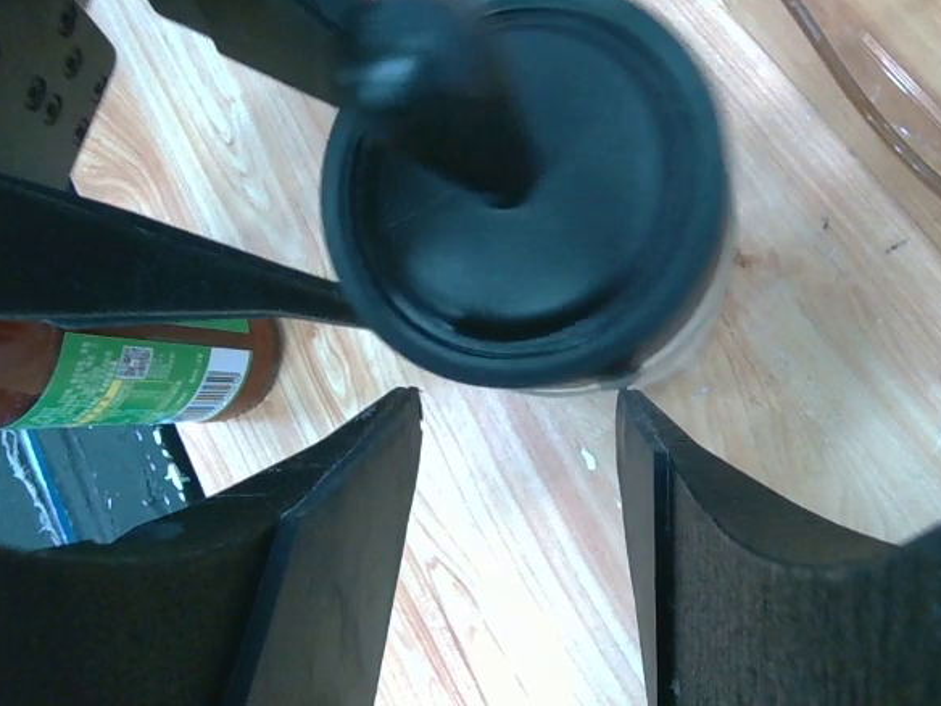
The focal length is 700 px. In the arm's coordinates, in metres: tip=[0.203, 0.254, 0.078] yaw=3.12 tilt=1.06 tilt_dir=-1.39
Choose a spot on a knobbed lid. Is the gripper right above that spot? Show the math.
Knobbed lid: at (527, 294)
Where the gripper would land: (596, 412)
Gap right in the picture ≈ 0.020 m, ignoring height (the point only appears left of the landing spot because of the viewpoint)
Gap up in the picture ≈ 0.015 m
Picture right, in the arm's axes = (cos(yaw), sin(yaw)) = (cos(3.12), sin(3.12)) = (-1.000, 0.022)
Picture up, in the arm's axes = (-sin(yaw), cos(yaw)) = (-0.022, -1.000)
Move = gap right · picture right + gap up · picture up = 0.020 · (-1.000, 0.022) + 0.015 · (-0.022, -1.000) = (-0.020, -0.015) m
Target = tip + move = (0.203, 0.254) + (-0.020, -0.015) = (0.183, 0.239) m
Length of the move = √((-0.020)² + (-0.015)²) = 0.025 m
Lined up (within 0.02 m)? 0.025 ≥ 0.02, so no
